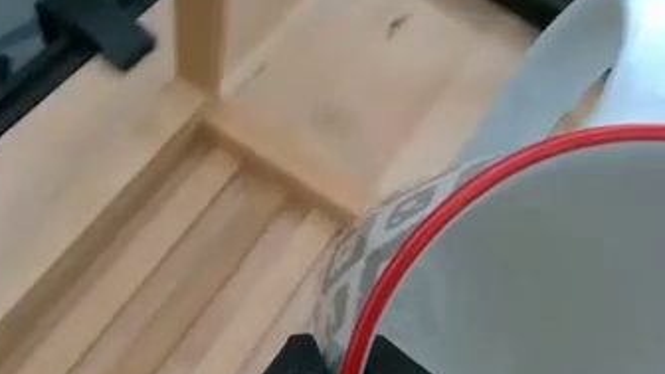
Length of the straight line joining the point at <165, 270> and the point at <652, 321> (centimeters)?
Roughly 20 cm
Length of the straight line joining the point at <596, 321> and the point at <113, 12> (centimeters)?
Roughly 29 cm
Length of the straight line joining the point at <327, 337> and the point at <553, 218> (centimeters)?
Roughly 4 cm
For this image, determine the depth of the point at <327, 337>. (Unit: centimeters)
Roughly 10 cm
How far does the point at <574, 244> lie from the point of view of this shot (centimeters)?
Roughly 11 cm
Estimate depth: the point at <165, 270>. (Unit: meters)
Roughly 0.27 m
